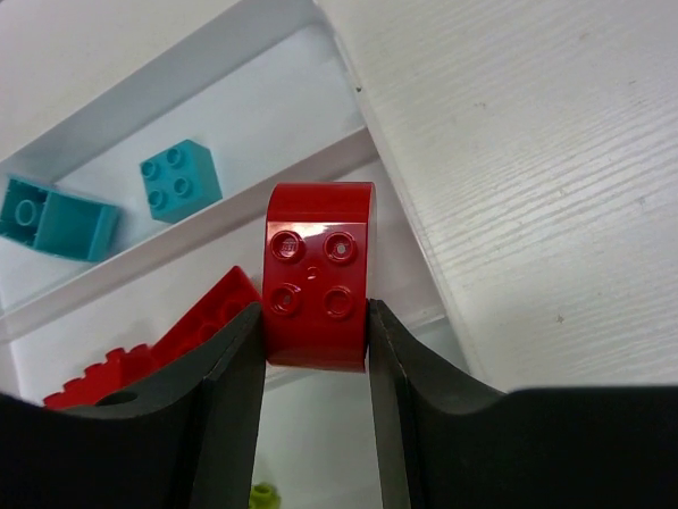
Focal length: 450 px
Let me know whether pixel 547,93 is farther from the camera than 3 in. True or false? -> true
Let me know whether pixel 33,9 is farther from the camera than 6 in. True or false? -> true
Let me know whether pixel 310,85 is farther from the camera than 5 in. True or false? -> true
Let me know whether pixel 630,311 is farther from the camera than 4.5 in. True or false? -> true
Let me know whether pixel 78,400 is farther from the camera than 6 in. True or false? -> true
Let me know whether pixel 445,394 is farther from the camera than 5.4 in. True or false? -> false
